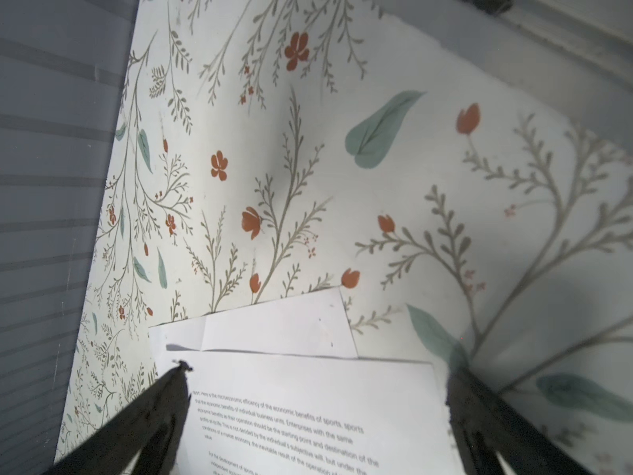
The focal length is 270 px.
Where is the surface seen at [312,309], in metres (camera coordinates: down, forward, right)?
(0.033, 0.130, -0.002)

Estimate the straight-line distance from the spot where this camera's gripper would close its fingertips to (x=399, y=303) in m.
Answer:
0.042

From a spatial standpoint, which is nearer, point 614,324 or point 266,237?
point 614,324

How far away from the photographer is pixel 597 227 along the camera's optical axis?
70mm

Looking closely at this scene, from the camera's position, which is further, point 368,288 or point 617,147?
point 368,288

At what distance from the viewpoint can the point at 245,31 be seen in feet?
0.439

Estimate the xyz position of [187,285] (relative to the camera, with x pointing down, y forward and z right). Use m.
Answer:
(0.032, 0.196, -0.093)

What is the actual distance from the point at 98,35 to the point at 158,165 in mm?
130

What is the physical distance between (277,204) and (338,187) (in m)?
0.037

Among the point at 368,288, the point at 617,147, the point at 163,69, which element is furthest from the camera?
the point at 163,69

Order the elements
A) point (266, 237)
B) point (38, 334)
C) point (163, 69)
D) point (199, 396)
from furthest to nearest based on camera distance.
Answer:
1. point (38, 334)
2. point (199, 396)
3. point (163, 69)
4. point (266, 237)

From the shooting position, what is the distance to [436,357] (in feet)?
0.323

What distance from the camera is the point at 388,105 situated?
0.320 feet

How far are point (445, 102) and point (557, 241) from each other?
51mm

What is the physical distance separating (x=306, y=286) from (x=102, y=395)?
37.9 cm

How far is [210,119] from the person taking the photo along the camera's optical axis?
158 mm

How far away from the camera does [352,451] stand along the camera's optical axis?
126 mm

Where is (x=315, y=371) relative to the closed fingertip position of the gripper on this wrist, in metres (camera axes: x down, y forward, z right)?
(0.013, 0.038, 0.000)

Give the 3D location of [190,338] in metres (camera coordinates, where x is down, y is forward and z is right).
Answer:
(0.070, 0.200, -0.093)

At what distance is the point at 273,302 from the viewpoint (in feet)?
0.477

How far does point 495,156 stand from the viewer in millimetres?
81

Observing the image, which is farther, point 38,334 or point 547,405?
point 38,334

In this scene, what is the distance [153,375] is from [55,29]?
277 millimetres

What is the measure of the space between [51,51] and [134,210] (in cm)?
13.1

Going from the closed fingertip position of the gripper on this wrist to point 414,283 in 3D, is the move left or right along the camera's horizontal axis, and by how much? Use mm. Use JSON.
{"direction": "right", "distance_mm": 37}

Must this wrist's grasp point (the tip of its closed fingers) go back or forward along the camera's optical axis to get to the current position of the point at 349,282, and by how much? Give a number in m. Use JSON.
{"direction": "forward", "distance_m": 0.021}

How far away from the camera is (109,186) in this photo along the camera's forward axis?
0.844 ft
